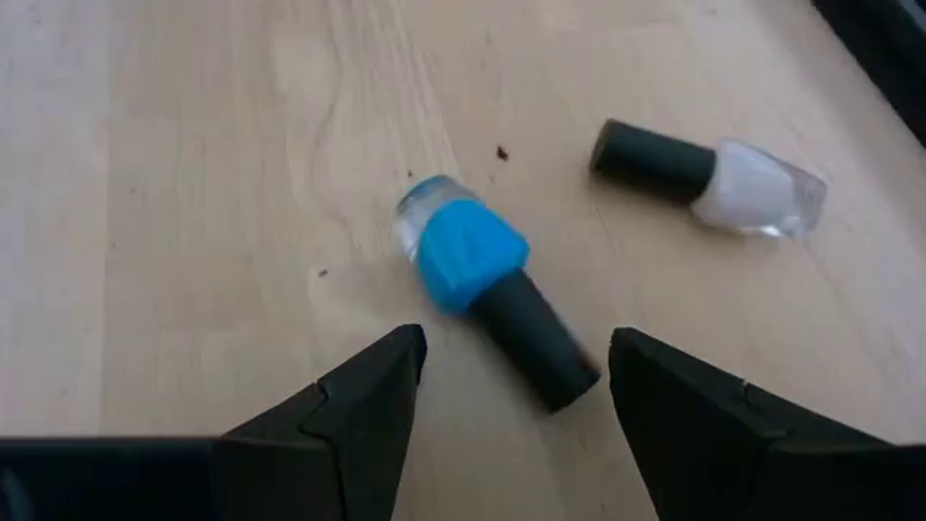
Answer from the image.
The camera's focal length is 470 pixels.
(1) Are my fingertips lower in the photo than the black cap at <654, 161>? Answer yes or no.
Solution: Yes.
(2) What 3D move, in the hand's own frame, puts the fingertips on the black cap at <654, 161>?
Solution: Move the gripper 4 cm right, 4 cm up and 4 cm forward.
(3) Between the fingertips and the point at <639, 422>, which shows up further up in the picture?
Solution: The fingertips are further up in the picture.
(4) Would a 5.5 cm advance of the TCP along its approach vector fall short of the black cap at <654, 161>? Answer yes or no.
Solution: no
